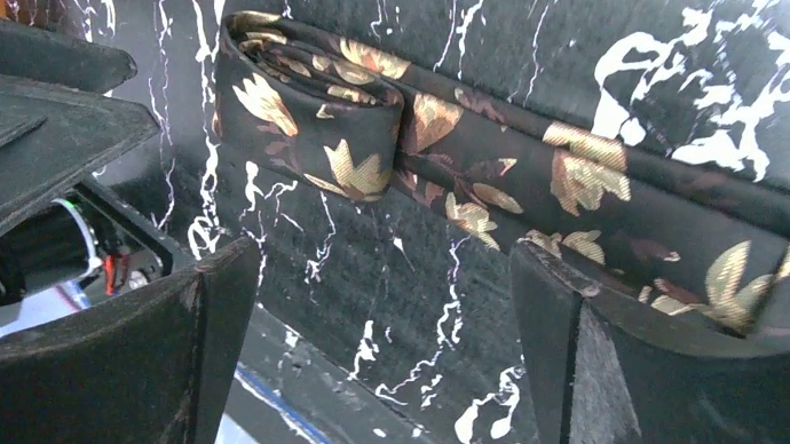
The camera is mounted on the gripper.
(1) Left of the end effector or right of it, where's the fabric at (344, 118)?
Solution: Left, no doubt.
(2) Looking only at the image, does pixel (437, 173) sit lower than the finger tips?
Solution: No.
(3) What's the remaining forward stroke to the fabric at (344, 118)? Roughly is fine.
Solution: Roughly 5 cm.
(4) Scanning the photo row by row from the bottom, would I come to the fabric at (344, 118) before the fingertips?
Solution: No.
